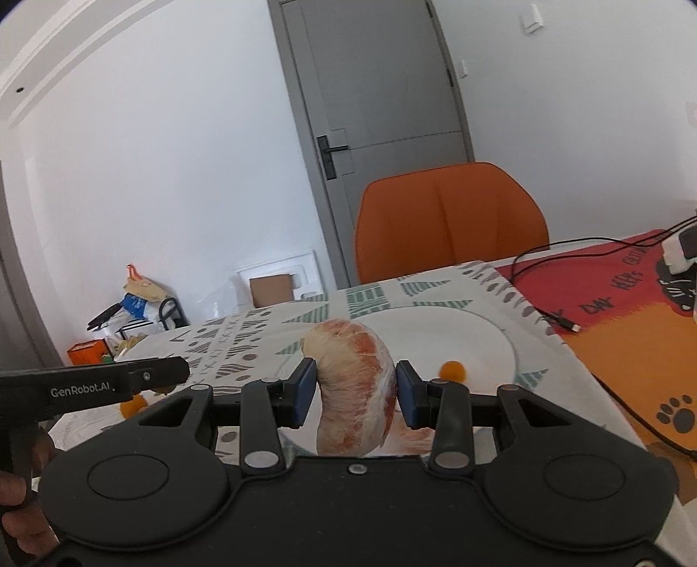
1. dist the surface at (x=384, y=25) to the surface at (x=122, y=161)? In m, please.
About 1.72 m, straight-line.
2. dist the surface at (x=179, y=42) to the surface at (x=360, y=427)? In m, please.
About 2.17 m, straight-line.
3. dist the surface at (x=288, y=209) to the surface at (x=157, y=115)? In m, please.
About 1.02 m, straight-line.
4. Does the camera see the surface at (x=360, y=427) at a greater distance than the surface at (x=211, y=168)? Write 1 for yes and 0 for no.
0
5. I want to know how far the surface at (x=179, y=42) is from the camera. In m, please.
The surface at (x=179, y=42) sits about 1.28 m away.
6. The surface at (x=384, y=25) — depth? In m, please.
Somewhere near 1.32 m.
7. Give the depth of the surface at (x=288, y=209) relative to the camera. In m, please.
1.67 m, roughly.
